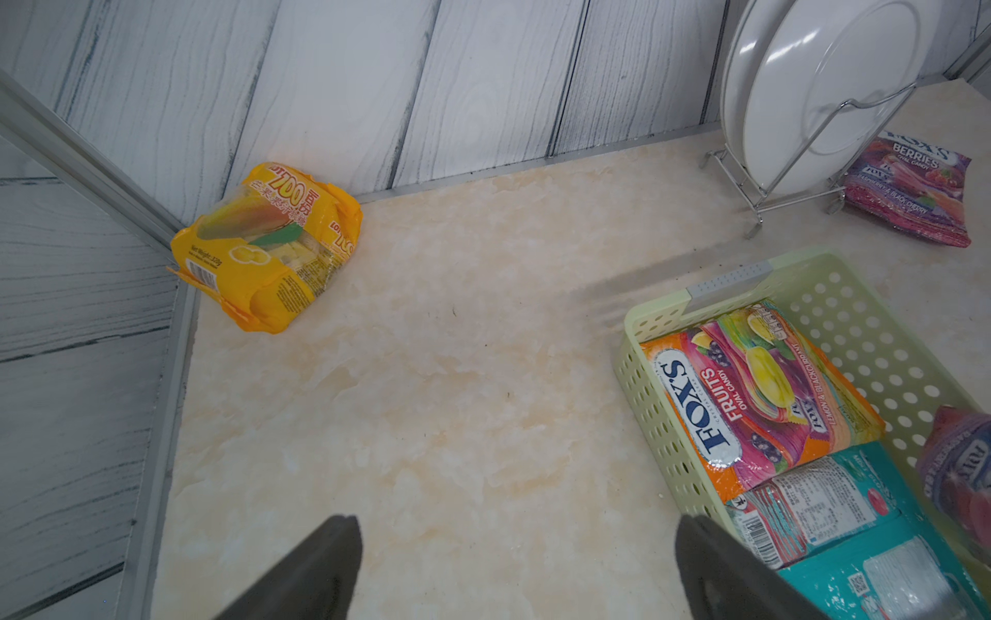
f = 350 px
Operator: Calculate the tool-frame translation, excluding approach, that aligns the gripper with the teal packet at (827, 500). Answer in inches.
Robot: Right by 9.8 in; down by 5.6 in
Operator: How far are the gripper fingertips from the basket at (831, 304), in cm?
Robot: Roughly 36.9 cm
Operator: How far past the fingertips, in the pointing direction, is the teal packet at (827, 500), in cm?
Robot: Roughly 12.0 cm
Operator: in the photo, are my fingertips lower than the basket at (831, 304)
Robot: Yes
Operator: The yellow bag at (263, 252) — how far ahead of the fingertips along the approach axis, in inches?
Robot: Roughly 11.2 in
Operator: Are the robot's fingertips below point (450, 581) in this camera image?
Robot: No
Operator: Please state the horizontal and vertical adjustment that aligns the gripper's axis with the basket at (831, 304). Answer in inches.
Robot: Right by 11.5 in; down by 1.3 in
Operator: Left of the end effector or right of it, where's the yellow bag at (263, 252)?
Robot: Left
